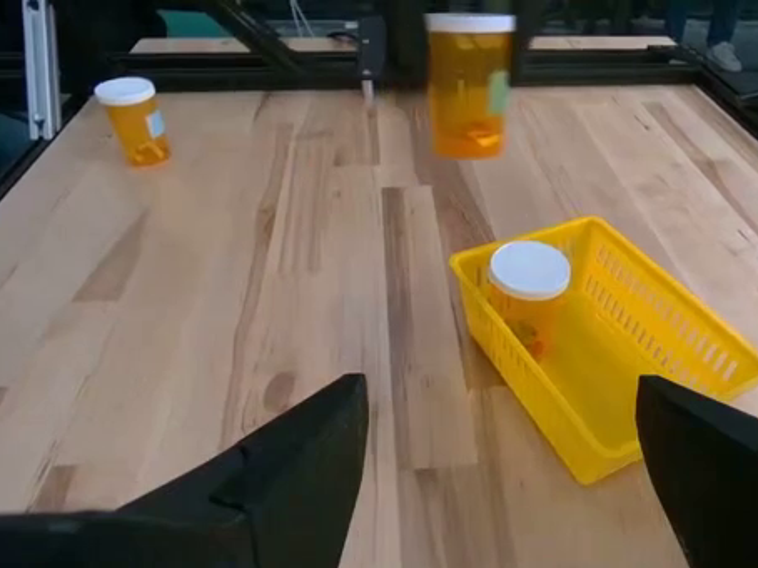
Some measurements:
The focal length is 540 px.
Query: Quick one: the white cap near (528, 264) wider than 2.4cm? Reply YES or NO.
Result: YES.
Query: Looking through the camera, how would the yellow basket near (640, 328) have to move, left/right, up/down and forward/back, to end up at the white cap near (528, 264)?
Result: Left 7.6cm, up 3.8cm, back 3.7cm.
